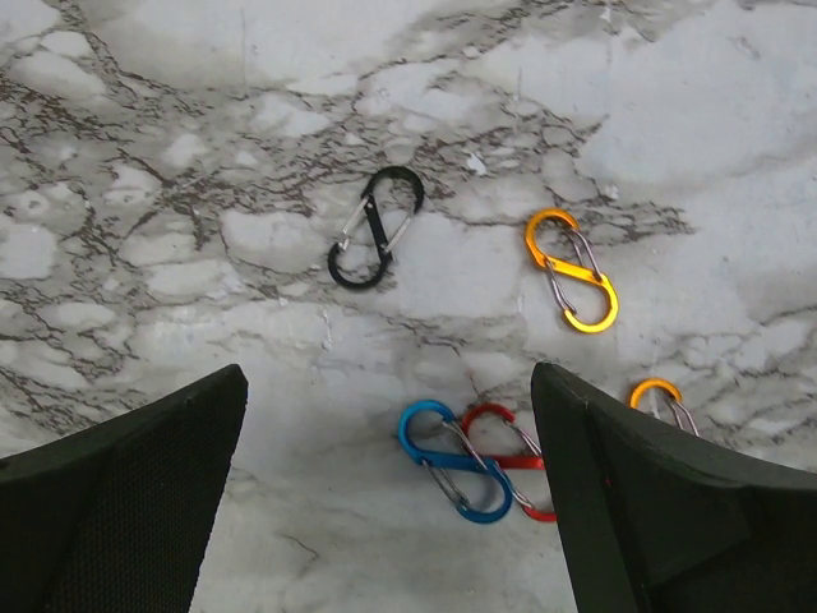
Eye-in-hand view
[request] distance gripper fingertips→the black clip located at (x=367, y=204)?
[reply] My estimate: 0.071 metres.
[request] The red clip located at (x=512, y=462) within 0.2 metres of the fingers' ends? (yes/no)
[reply] yes
